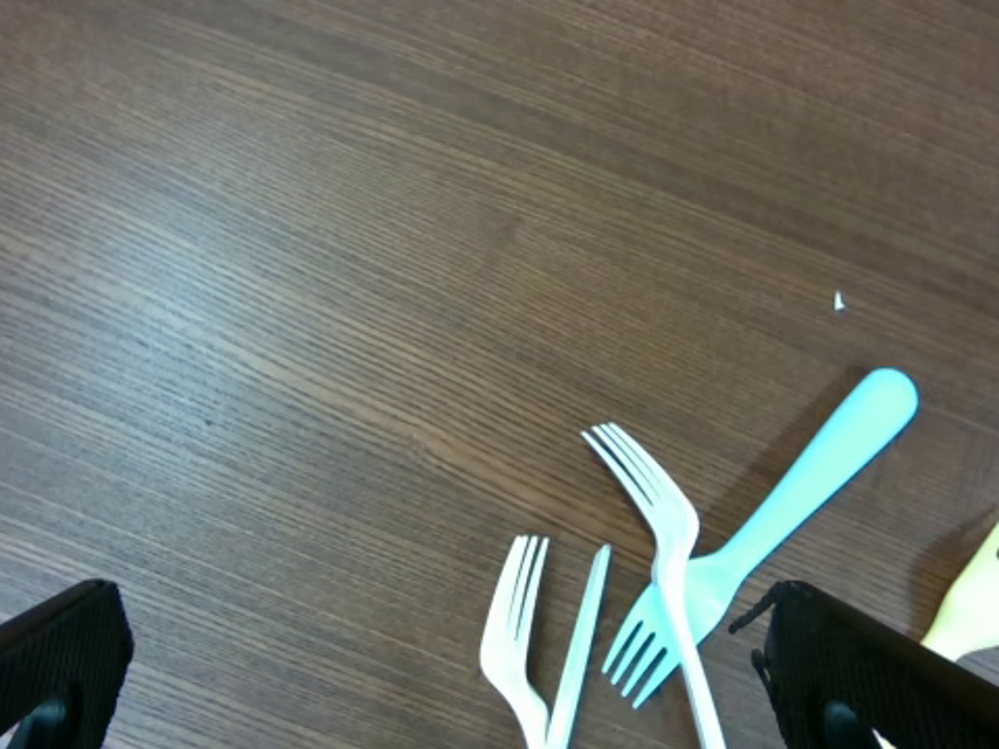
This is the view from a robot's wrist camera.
Identify whether the white fork at column 506, row 633 is left or right of the gripper in the image. Use a full sentence. Answer: Relative to the gripper, the white fork at column 506, row 633 is on the right.
Going 0.2 m along the direction the fingers point: short of the white fork at column 506, row 633 still? Return a boolean. Answer: false
